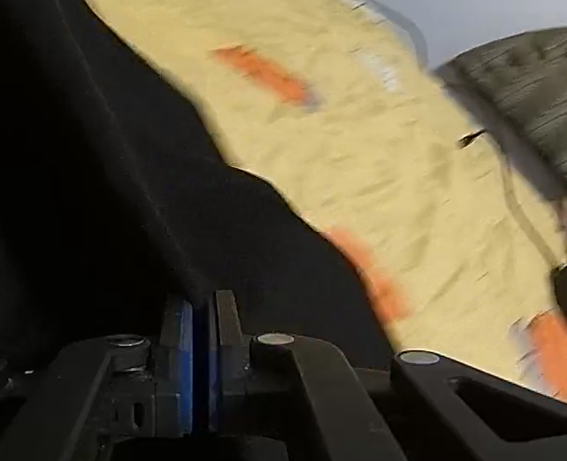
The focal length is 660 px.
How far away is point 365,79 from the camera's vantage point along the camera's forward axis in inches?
25.93

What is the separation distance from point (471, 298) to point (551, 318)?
142 mm

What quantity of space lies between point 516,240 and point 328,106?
0.256 m

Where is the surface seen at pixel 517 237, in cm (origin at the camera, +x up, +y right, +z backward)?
(-1.2, 24.5, -66.2)

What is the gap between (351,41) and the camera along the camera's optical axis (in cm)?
71.5

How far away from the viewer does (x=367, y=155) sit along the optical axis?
0.540 meters

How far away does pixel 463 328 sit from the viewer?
46.2cm

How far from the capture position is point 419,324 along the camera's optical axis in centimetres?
42.8

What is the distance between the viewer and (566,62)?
1.060m

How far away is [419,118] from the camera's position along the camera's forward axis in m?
0.692

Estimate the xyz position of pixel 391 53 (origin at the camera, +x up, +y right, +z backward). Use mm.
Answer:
(217, 137, -795)

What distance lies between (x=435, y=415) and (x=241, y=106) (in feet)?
1.300

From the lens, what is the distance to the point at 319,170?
47.2 cm

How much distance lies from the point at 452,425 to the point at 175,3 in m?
0.475

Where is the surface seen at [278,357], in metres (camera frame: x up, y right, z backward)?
(-0.020, -0.001, -0.101)

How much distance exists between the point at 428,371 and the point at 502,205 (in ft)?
2.114

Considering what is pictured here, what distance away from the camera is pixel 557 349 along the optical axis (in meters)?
0.553
